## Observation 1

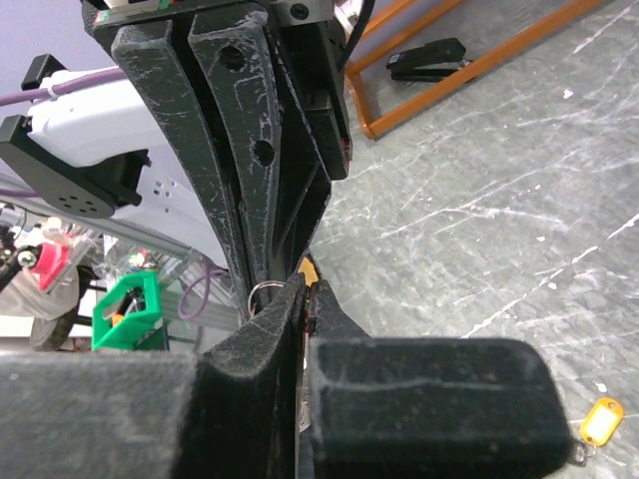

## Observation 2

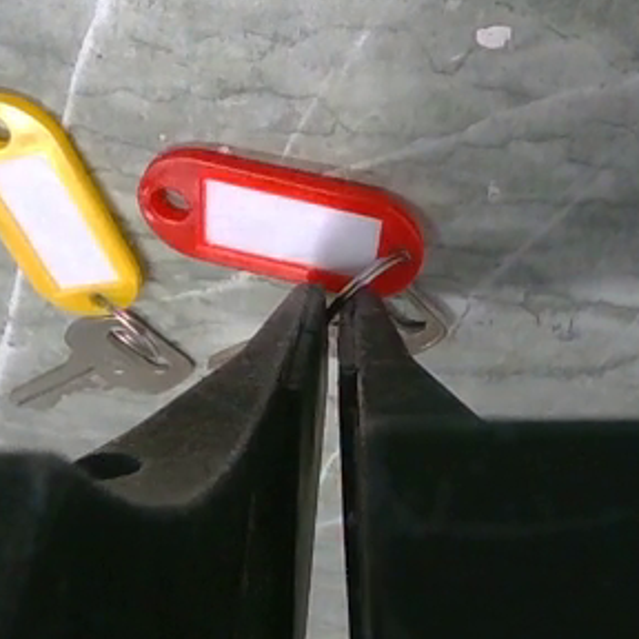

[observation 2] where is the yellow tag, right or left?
Left.
